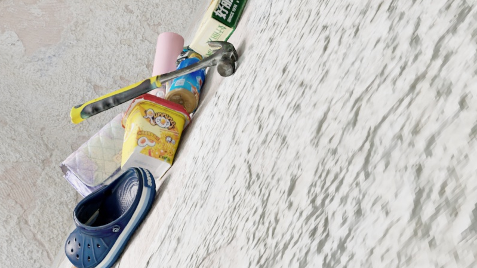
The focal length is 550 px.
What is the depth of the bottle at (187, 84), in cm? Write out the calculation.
Endpoints: (198, 53), (176, 103)
True span ~ 11.2 cm
Span in pixels = sqrt((198 - 176)**2 + (103 - 53)**2) = 55 px
Depth = focal length * true span / span in pixels = 550 * 11.2 / 55 = 112.0 cm
